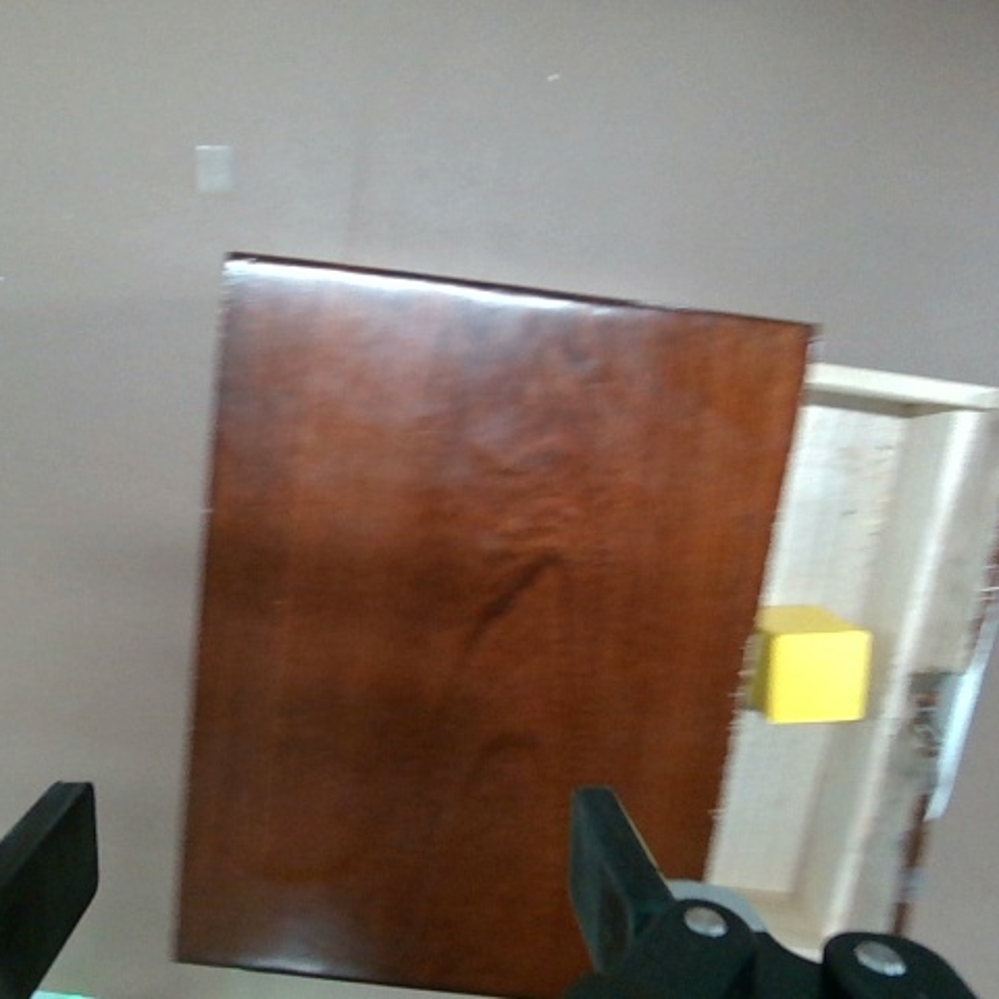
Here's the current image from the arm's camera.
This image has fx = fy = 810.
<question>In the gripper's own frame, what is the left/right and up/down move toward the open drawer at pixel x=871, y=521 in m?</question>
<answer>0.282 to the right; 0.030 up</answer>
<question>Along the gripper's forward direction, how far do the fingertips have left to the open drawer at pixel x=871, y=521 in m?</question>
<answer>0.290</answer>
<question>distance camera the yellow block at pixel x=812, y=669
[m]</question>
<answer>0.413</answer>
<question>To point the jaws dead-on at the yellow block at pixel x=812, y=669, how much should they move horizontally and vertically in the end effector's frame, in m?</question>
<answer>0.229 to the right; 0.042 down</answer>
